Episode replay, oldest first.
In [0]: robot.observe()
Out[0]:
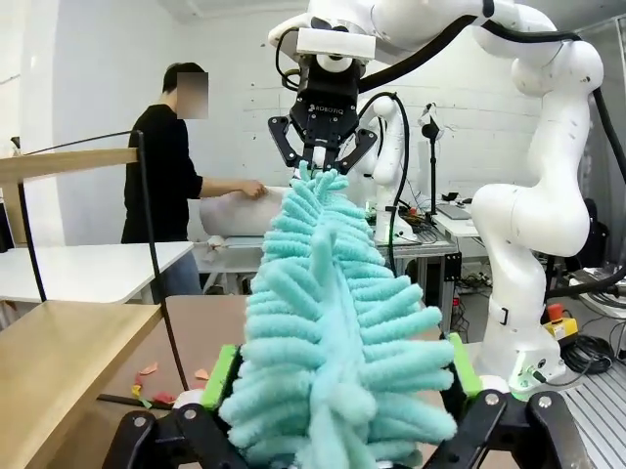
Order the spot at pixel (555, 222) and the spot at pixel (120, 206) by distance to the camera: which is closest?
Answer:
The spot at pixel (555, 222)
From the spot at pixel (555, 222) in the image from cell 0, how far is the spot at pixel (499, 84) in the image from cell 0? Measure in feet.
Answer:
~11.0 feet
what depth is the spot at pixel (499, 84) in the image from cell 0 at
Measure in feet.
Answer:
~9.8 feet
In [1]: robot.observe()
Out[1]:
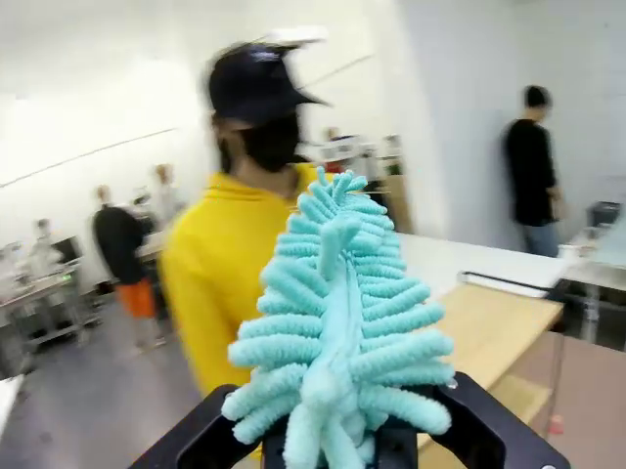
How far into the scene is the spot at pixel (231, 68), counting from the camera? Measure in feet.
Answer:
~1.6 feet
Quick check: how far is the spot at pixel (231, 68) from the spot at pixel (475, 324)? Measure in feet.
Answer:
~1.8 feet
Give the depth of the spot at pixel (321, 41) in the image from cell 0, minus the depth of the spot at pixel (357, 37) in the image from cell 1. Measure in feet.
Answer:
-10.7 feet
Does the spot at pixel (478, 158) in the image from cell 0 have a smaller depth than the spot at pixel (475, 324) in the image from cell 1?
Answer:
Nope
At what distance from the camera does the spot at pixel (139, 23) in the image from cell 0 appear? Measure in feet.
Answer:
~6.7 feet
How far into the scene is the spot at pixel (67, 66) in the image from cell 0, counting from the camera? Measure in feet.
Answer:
~4.4 feet
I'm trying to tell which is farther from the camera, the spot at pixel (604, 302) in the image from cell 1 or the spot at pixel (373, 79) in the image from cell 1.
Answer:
The spot at pixel (373, 79) in the image from cell 1
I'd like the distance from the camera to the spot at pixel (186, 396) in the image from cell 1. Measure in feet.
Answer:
~8.2 feet
